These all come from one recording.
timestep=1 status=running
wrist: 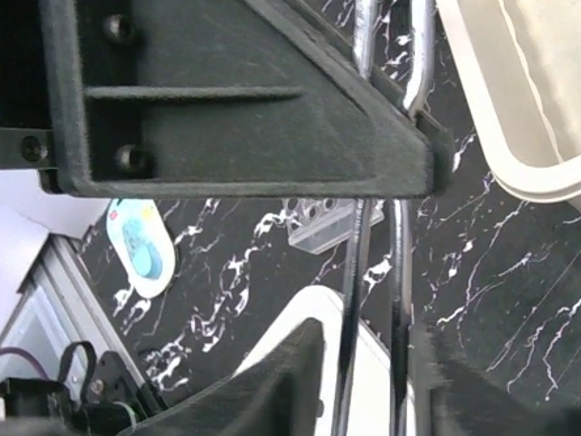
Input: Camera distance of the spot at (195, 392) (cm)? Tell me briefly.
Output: I'd say 55.7 centimetres.
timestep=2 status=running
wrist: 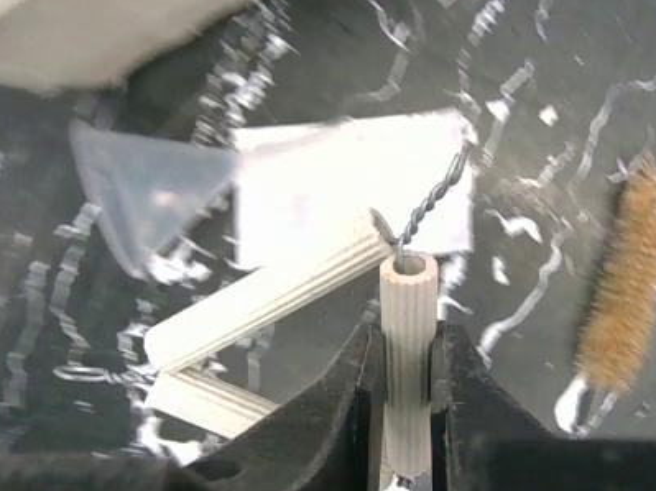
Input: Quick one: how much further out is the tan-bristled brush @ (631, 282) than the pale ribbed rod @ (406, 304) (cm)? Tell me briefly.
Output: Roughly 13.8 centimetres.
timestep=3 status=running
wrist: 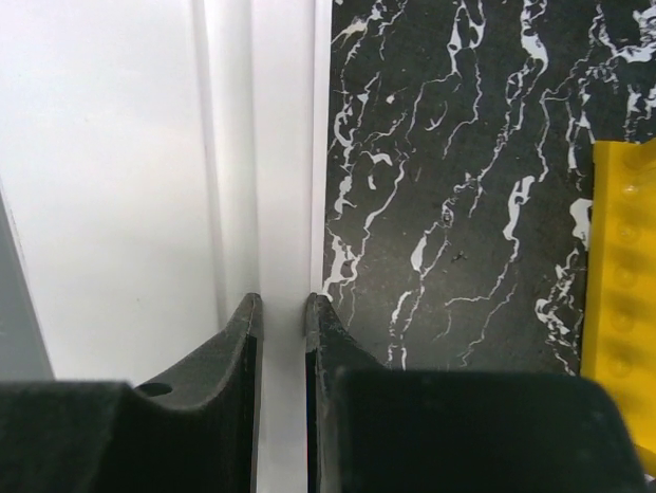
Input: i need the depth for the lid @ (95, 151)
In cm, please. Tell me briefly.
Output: The camera is 12.1 centimetres from the lid @ (95, 151).
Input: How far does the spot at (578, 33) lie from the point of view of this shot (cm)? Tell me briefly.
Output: Roughly 36.7 centimetres.
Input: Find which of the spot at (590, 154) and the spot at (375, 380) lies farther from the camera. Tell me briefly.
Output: The spot at (590, 154) is further.
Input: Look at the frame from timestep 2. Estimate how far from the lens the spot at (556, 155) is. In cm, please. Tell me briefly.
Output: It's about 28.8 centimetres away.
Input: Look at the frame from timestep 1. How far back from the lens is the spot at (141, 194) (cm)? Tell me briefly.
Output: Depth: 14.5 centimetres.
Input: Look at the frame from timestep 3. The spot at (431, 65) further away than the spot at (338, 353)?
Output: Yes.
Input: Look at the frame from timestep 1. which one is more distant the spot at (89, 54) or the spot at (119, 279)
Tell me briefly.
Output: Looks like the spot at (119, 279).
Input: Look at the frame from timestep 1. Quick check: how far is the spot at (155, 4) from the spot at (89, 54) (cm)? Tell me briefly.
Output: ~1.9 centimetres
